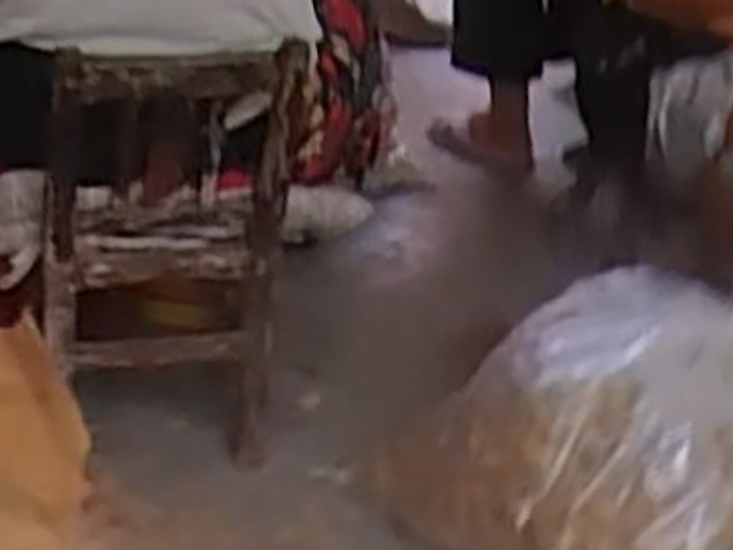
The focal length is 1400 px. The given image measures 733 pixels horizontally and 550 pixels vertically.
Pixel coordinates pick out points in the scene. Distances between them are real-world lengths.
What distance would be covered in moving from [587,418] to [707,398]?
0.483 feet

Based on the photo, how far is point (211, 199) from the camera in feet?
4.837

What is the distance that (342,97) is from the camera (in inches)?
64.08

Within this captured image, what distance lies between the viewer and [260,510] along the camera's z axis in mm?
1585

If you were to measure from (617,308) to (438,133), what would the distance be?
1311mm

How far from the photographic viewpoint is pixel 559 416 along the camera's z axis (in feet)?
4.578

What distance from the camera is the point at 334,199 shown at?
154.6 cm

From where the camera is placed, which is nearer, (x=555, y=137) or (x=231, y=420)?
(x=231, y=420)

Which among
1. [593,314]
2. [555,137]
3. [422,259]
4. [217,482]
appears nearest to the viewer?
[593,314]

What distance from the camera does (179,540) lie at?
1509 mm

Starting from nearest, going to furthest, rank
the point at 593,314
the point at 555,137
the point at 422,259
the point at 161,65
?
the point at 161,65, the point at 593,314, the point at 422,259, the point at 555,137

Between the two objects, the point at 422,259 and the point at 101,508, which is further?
the point at 422,259

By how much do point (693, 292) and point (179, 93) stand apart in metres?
0.570

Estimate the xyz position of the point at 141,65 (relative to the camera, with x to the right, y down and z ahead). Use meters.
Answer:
(-0.210, -0.197, 1.315)

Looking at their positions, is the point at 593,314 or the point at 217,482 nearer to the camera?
the point at 593,314

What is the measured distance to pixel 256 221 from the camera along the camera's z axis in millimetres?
1495

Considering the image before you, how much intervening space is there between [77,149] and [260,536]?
1.514 ft

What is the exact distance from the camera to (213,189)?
4.813ft

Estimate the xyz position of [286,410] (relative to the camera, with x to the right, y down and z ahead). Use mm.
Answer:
(-100, 170, 1778)

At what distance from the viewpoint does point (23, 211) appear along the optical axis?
1437mm

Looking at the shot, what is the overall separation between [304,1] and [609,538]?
62.4 cm

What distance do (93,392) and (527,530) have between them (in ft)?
1.968

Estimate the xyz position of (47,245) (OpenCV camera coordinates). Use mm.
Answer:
(-321, -30, 1427)
